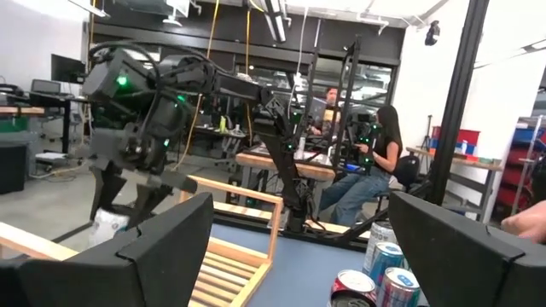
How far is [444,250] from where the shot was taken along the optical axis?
7.6 cm

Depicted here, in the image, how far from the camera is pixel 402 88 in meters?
3.60

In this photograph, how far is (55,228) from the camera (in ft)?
6.72

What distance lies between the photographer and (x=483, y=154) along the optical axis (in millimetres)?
3273

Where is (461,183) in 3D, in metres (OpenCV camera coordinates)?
(2.278, 0.344, 3.354)

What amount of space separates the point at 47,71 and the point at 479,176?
16.546 ft

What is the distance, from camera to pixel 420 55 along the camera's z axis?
350.5 centimetres

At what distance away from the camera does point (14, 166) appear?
245.2cm

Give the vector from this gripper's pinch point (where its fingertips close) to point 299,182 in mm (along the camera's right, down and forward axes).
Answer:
(56, 54, 659)

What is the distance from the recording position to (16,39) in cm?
273.6

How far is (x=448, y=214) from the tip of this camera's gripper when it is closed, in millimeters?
50

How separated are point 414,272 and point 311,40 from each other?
3.59 metres

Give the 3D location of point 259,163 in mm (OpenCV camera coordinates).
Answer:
(-103, 48, 1771)

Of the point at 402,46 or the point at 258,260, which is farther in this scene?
the point at 402,46

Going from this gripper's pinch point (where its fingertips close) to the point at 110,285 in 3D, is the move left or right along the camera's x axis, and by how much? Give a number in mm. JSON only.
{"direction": "left", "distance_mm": 41}

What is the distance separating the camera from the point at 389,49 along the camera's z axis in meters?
3.46

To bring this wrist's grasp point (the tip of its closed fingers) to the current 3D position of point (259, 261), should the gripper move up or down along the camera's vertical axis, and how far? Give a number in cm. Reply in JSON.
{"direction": "down", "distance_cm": 21.9}

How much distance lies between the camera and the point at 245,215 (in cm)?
85.0

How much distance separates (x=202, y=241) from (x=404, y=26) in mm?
4017

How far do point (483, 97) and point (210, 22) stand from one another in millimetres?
3404

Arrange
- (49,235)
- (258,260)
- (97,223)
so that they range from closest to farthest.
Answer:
(97,223) → (258,260) → (49,235)

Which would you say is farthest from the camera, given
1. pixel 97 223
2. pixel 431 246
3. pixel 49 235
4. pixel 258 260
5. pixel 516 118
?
pixel 516 118

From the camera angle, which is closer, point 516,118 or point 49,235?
point 49,235

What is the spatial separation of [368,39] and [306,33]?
78.4 centimetres

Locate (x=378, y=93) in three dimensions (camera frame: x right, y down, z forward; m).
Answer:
(1.337, -0.814, 3.599)

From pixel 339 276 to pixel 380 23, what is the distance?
11.837 feet

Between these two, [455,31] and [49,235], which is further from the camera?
[455,31]
